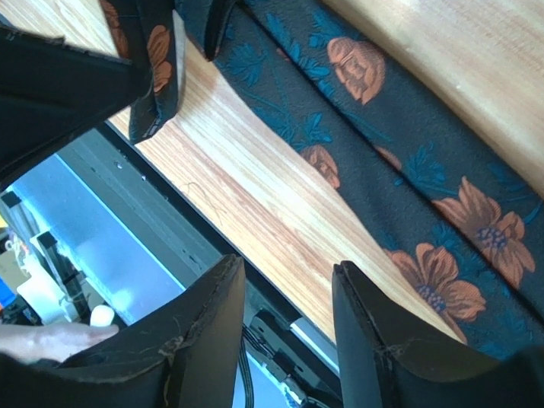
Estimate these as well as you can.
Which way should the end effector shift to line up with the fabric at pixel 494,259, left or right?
right
